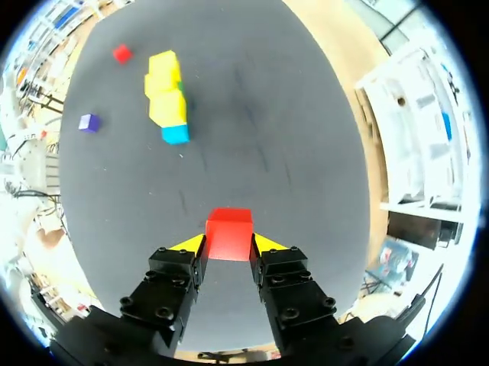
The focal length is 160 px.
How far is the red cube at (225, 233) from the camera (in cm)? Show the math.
Actual span ≈ 2.9 cm
Opposite edges: (205, 232), (251, 235)
Apparent span = √((251 - 205)² + (235 - 232)²) = 46 px
Distance from the camera = focal length × actual span / apparent span = 160 × 2.9 / 46 = 10.1 cm
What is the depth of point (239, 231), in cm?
9.7
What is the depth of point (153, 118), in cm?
14.3
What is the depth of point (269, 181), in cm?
23.4
